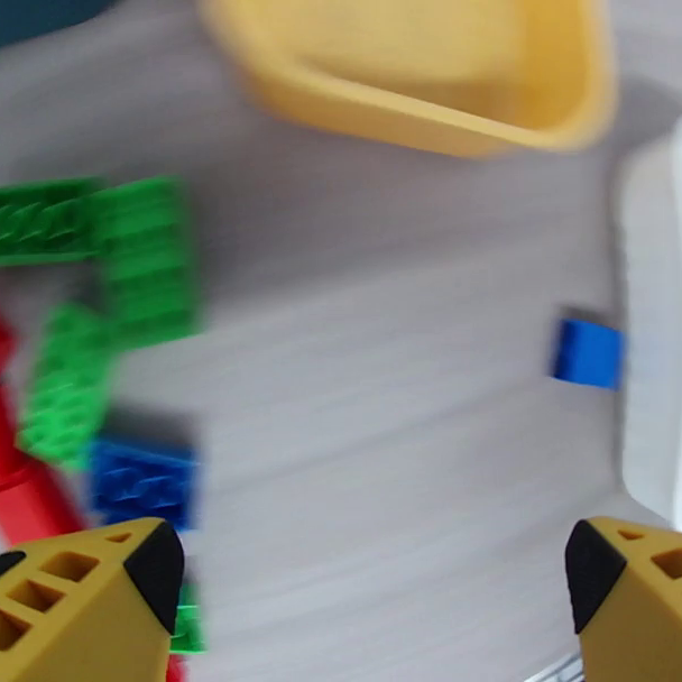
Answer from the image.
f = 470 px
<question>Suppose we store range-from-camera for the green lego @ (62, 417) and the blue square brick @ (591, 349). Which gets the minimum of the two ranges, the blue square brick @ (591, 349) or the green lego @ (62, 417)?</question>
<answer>the green lego</answer>
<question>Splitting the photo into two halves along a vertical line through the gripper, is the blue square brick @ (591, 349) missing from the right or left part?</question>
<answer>left</answer>
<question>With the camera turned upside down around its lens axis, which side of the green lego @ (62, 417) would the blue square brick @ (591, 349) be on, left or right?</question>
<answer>left</answer>
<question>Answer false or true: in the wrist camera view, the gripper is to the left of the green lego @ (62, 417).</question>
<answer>false</answer>
